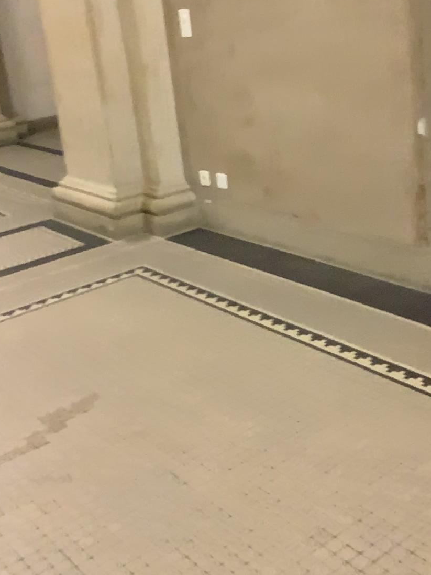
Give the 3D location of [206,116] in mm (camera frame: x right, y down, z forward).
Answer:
(-53, -927, 4499)

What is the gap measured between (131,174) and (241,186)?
746 millimetres

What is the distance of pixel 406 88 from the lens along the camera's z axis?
3305 mm

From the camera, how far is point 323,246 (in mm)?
4036

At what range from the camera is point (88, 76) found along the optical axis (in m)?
4.77

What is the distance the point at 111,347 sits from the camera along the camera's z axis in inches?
135

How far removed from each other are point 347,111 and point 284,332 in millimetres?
1026

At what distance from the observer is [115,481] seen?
2524 millimetres

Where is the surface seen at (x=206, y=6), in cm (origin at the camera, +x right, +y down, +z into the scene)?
(-5, -144, 420)

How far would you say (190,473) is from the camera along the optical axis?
8.26 ft

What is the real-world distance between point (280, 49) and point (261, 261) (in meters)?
1.03

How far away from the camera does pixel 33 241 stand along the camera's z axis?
4.83 meters

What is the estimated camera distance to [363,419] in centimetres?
268

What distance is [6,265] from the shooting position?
14.8 feet

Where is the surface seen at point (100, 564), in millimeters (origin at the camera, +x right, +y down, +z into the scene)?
(-284, 683, 2193)
